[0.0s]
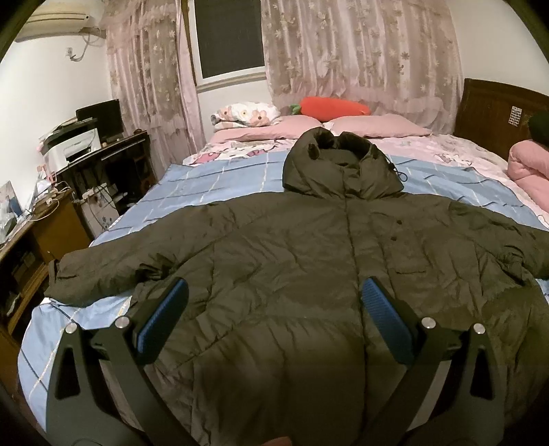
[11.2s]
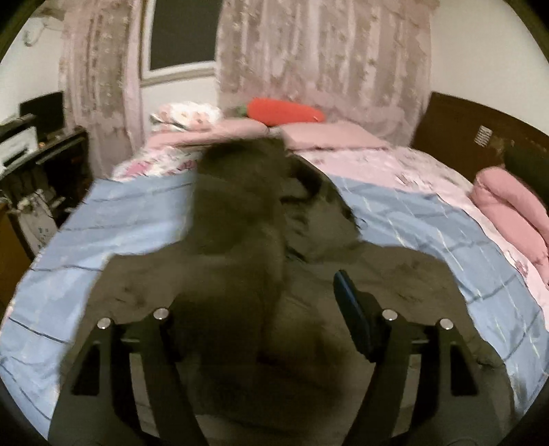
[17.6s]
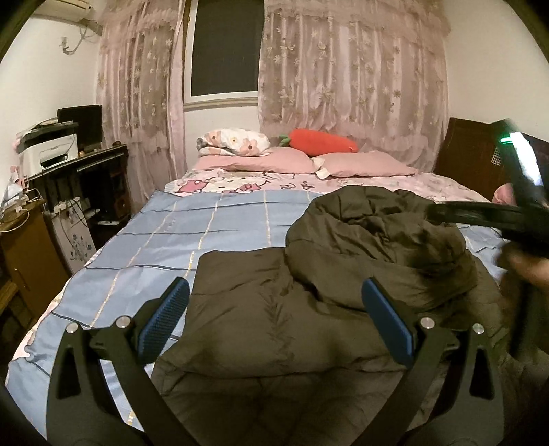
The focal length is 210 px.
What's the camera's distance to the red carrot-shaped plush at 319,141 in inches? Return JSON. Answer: {"result_in": 50.9}
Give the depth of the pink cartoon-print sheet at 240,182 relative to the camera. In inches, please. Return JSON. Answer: {"result_in": 35.4}
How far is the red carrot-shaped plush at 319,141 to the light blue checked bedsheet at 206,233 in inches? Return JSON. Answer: {"result_in": 42.0}
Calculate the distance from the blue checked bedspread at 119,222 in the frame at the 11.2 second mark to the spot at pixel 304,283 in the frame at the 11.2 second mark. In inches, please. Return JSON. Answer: {"result_in": 17.5}
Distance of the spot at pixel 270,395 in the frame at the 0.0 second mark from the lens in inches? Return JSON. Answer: {"result_in": 5.0}
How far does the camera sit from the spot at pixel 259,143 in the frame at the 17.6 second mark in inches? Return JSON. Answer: {"result_in": 42.5}
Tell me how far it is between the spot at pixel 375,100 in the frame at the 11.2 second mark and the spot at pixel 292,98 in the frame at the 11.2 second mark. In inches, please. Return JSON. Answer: {"result_in": 24.8}
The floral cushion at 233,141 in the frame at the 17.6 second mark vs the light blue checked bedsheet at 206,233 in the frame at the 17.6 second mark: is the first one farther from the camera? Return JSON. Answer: {"result": true}
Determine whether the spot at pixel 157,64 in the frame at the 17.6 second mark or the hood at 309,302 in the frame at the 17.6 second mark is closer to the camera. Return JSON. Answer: {"result": "hood at 309,302 in the frame at the 17.6 second mark"}
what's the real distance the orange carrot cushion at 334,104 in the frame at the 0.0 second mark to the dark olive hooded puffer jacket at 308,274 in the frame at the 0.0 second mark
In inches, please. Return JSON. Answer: {"result_in": 51.5}
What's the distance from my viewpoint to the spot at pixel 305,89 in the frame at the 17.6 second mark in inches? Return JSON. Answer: {"result_in": 48.5}
